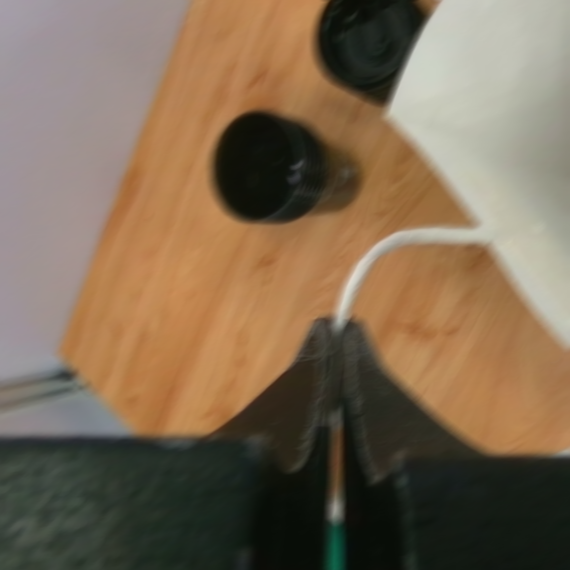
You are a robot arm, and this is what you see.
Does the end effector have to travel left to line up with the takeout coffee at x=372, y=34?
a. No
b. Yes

a

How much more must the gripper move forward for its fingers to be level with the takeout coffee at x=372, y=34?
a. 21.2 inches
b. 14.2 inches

b

